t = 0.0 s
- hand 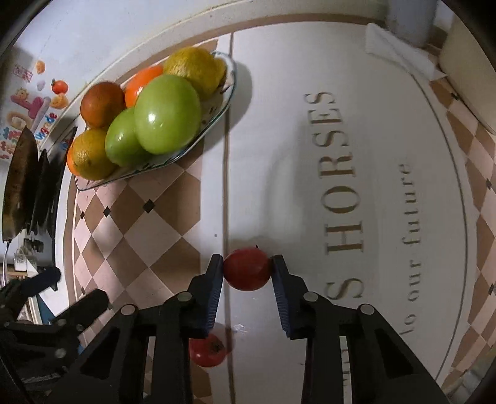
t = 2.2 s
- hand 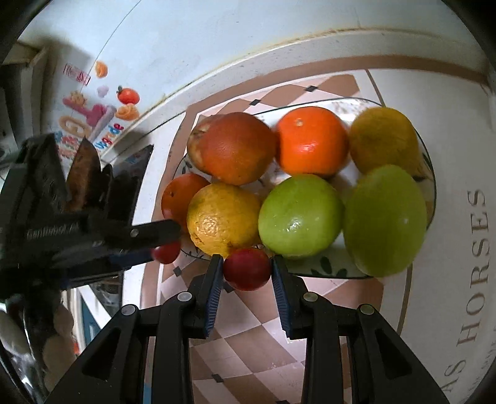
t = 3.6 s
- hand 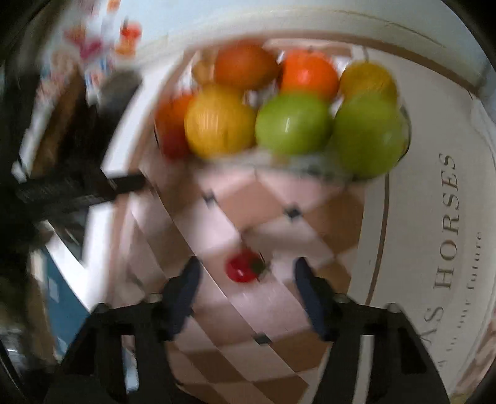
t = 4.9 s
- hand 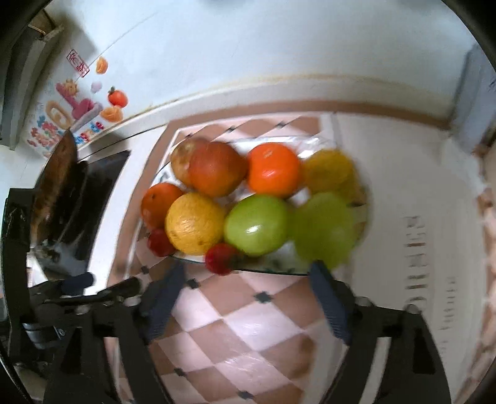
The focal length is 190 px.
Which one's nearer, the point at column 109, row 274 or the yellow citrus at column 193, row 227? the yellow citrus at column 193, row 227
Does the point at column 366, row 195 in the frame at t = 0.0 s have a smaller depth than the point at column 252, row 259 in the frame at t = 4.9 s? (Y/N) Y
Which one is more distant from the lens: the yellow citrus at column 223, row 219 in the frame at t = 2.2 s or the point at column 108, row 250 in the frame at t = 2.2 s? the yellow citrus at column 223, row 219 in the frame at t = 2.2 s
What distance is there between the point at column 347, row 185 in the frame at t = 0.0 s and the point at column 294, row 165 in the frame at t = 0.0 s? around 4.3 centimetres
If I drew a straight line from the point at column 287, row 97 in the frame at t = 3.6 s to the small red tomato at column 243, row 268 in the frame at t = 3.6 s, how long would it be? around 13.8 centimetres
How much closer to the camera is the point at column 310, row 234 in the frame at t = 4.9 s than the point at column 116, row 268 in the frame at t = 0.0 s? 5.0 centimetres
